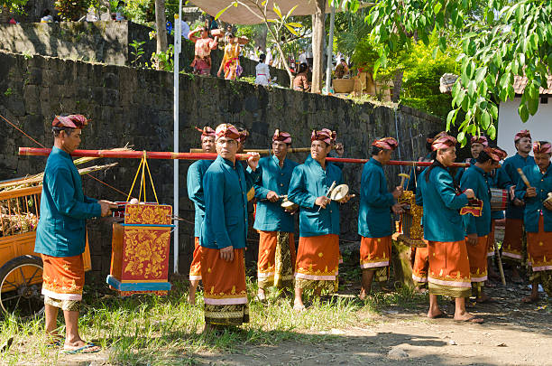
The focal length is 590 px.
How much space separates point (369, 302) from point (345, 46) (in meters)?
14.7

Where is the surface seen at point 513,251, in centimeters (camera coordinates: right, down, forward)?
(354, 102, 883)

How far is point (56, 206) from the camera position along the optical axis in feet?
16.0

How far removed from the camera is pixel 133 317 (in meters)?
6.00

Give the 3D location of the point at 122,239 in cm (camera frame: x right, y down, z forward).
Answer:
(-130, 47, 502)

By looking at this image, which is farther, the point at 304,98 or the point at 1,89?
the point at 304,98

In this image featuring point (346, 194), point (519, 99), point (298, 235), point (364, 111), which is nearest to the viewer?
point (346, 194)

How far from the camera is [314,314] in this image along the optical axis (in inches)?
246

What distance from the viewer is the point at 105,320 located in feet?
19.7

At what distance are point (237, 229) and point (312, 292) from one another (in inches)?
77.2

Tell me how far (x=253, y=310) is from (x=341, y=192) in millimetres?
1618

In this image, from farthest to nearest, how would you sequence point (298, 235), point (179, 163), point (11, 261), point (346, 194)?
1. point (298, 235)
2. point (179, 163)
3. point (346, 194)
4. point (11, 261)

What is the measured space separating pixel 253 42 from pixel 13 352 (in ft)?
88.2

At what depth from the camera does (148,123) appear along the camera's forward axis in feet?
26.2

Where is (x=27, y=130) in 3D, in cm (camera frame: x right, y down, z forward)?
(-290, -61, 693)

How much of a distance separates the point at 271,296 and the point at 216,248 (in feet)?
6.69

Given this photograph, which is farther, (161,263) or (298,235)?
(298,235)

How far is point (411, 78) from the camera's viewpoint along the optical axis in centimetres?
1756

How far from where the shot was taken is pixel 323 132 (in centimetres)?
688

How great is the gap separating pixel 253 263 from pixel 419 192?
9.75 feet

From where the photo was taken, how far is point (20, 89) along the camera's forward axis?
6.89m

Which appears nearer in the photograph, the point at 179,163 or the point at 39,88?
the point at 39,88

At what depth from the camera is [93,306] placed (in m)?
6.50
